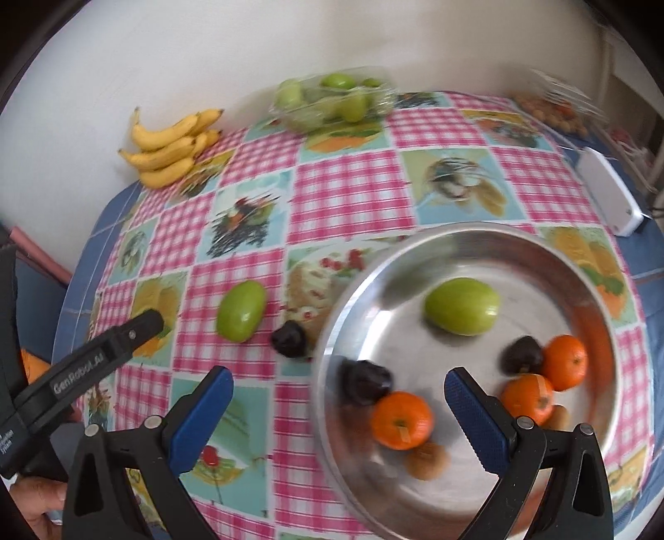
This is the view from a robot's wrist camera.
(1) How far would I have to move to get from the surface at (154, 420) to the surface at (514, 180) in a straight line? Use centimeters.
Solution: 34.8 centimeters or so.
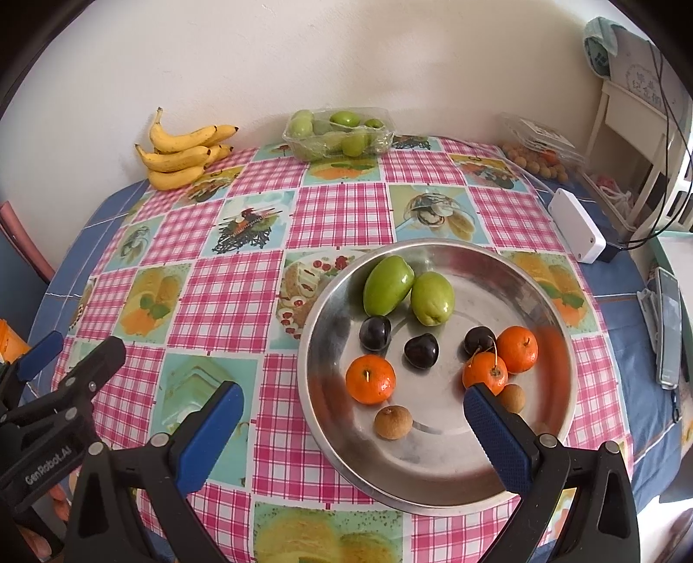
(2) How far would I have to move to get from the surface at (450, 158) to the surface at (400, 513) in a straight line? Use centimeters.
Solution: 50.3 centimeters or so.
